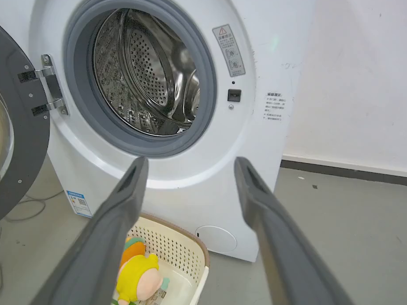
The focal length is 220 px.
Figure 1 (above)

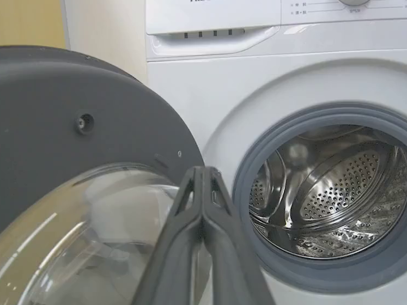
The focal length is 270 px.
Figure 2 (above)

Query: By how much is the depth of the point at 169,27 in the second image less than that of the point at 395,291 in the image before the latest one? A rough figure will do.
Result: 16 centimeters
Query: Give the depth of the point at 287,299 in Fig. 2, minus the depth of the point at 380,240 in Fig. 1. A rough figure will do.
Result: -21 centimeters
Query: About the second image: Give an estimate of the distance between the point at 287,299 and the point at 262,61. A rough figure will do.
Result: 43 centimeters
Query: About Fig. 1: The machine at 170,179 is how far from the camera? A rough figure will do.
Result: 53 centimeters
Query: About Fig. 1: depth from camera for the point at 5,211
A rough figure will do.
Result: 42 centimeters
